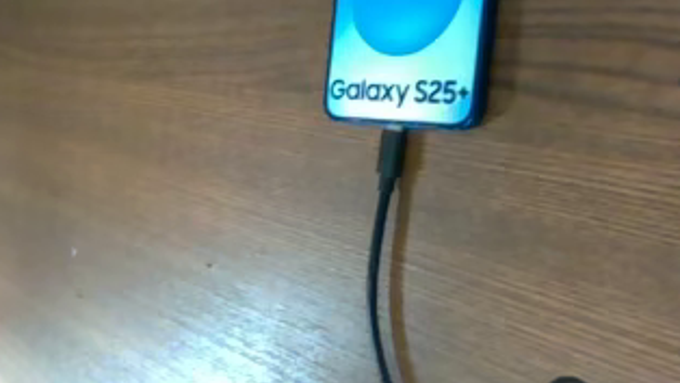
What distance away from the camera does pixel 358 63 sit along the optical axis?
29.6 centimetres

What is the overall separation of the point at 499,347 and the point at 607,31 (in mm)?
116

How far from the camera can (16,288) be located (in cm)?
51.4

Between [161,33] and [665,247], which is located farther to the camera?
[161,33]

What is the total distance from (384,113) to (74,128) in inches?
10.54

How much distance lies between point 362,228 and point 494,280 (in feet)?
0.206

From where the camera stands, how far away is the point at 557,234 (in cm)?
25.1

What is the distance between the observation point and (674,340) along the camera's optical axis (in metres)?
0.229

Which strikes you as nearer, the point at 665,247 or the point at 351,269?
the point at 665,247

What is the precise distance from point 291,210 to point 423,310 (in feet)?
0.267

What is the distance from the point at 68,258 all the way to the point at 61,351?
6.4cm

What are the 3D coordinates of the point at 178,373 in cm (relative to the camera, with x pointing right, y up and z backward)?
(-8.9, -9.9, -38.3)

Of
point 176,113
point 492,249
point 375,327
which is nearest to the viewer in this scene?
point 492,249

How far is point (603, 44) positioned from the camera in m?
0.243

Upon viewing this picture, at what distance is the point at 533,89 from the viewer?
0.258m

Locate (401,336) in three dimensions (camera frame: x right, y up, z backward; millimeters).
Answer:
(23, -58, -291)

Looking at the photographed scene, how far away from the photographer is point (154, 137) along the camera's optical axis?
403mm

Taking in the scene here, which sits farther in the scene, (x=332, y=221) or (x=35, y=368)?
(x=35, y=368)

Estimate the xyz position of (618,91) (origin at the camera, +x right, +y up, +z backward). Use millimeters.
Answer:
(90, 33, -240)

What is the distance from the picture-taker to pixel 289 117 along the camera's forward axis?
335 millimetres

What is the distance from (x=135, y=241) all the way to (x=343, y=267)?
0.160m

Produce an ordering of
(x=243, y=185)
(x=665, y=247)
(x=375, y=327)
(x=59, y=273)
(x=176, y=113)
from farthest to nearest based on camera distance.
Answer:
(x=59, y=273) > (x=176, y=113) > (x=243, y=185) > (x=375, y=327) > (x=665, y=247)

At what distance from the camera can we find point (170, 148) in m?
0.394
